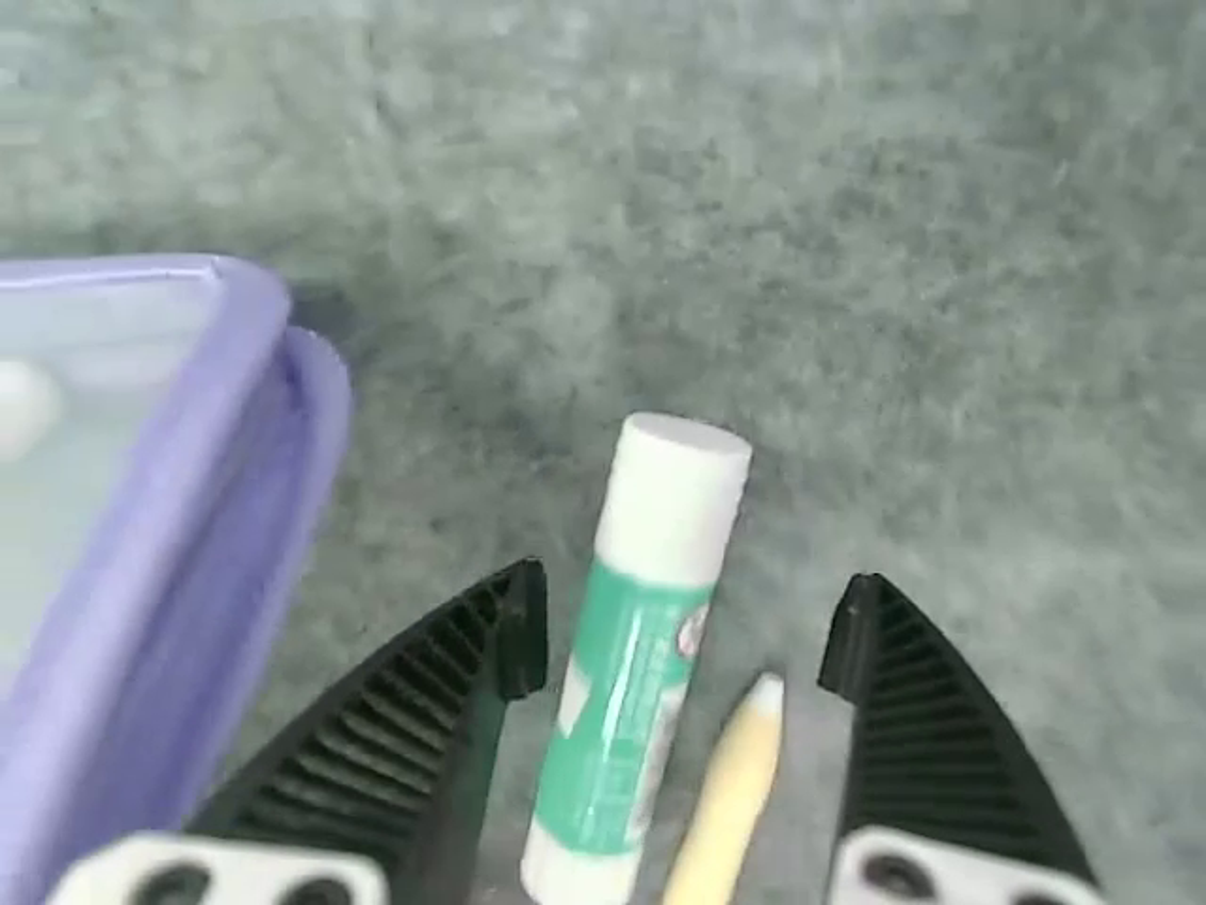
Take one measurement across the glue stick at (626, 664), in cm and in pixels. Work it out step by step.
Physical span ≈ 1.8 cm
Edges: (571, 651), (688, 679)
Span in pixels = √((688 − 571)² + (679 − 651)²) = 120 px
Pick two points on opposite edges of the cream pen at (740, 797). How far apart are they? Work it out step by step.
Physical span ≈ 1.0 cm
Edges: (703, 784), (763, 805)
Span in pixels = √((763 − 703)² + (805 − 784)²) = 64 px
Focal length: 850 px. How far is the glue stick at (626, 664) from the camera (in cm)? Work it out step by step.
Distance from the camera = focal length × physical span / span in pixels = 850 × 1.8 / 120 = 12.8 cm
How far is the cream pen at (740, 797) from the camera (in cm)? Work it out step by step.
Distance from the camera = focal length × physical span / span in pixels = 850 × 1.0 / 64 = 13.3 cm
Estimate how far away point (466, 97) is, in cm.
12.8
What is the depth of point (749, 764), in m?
0.139
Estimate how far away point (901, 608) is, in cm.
11.7
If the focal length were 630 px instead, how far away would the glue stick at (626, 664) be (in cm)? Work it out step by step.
Distance from the camera = focal length × physical span / span in pixels = 630 × 1.8 / 120 = 9.4 cm
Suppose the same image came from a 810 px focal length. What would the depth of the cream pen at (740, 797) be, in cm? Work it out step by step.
Distance from the camera = focal length × physical span / span in pixels = 810 × 1.0 / 64 = 12.7 cm
